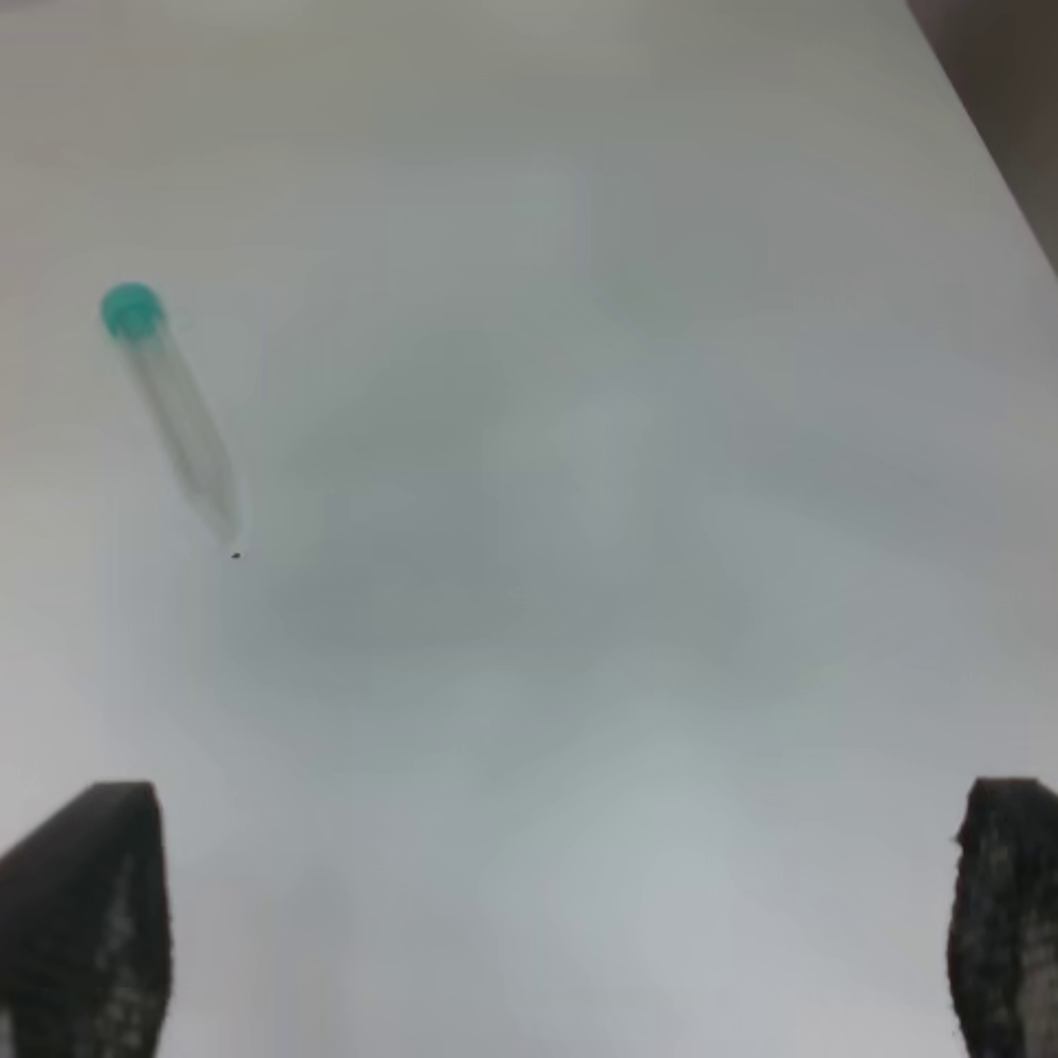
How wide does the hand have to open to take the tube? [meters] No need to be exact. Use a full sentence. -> Measured across, the tube comes to 0.02 m.
